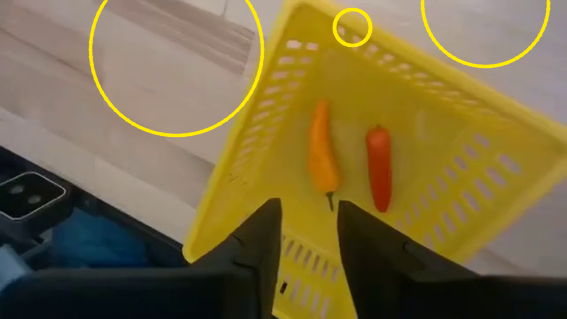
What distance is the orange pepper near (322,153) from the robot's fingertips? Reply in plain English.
Roughly 6.2 cm.
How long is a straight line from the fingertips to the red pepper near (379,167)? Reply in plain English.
About 6.4 cm.
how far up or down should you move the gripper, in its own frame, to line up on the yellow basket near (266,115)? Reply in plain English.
That's 2.7 cm up, gripper frame.
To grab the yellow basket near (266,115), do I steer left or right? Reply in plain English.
Left, judging by the image.
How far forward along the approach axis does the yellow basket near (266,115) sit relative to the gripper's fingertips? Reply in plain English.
Close to 4.4 cm.
